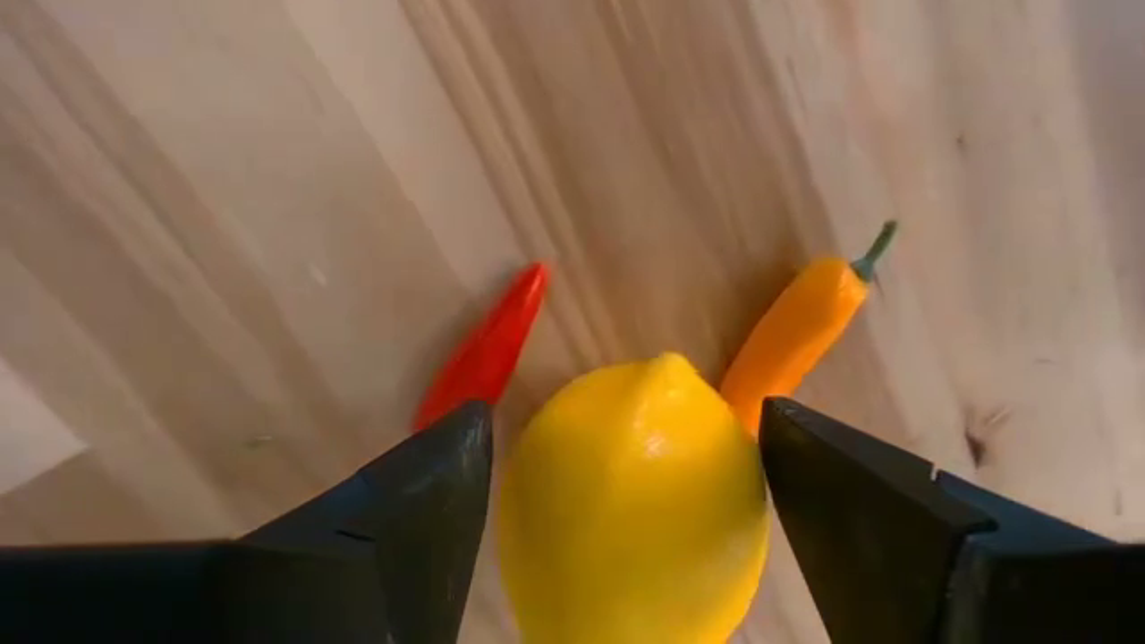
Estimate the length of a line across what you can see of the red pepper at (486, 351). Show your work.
Physical size: about 1.2 cm
Edge pixels: (466, 337), (513, 370)
Size in pixels = sqrt((513 - 466)^2 + (370 - 337)^2) = 57 px
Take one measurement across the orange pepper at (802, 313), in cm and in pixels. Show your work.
Physical size: about 1.4 cm
Edge pixels: (781, 295), (836, 341)
Size in pixels = sqrt((836 - 781)^2 + (341 - 295)^2) = 72 px
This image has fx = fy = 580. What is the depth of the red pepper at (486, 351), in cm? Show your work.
Depth = focal length * physical size / size in pixels = 580 * 1.2 / 57 = 12.2 cm
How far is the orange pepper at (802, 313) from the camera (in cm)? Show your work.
Depth = focal length * physical size / size in pixels = 580 * 1.4 / 72 = 11.3 cm
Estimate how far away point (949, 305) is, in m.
0.13
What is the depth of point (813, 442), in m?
0.09
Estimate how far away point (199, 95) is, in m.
0.10
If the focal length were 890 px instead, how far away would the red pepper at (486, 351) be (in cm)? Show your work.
Depth = focal length * physical size / size in pixels = 890 * 1.2 / 57 = 18.7 cm
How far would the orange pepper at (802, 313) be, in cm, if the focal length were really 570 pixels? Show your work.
Depth = focal length * physical size / size in pixels = 570 * 1.4 / 72 = 11.1 cm
